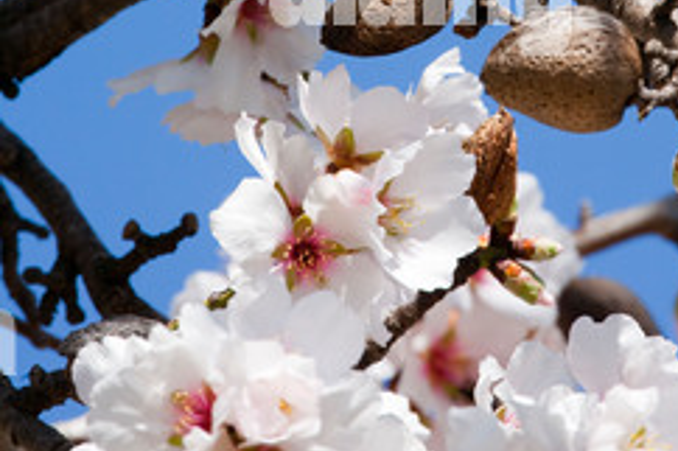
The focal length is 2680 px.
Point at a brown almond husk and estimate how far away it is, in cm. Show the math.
Pixel: (567, 71)
Endpoints: (483, 68), (640, 71)
Apparent size = sqrt((640 - 483)^2 + (71 - 68)^2) = 157 px
Physical size ≈ 3.4 cm
Distance = focal length * physical size / apparent size = 2680 * 3.4 / 157 = 58.0 cm
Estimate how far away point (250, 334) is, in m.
0.554
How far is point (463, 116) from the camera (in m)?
0.669
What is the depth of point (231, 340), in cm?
54.9
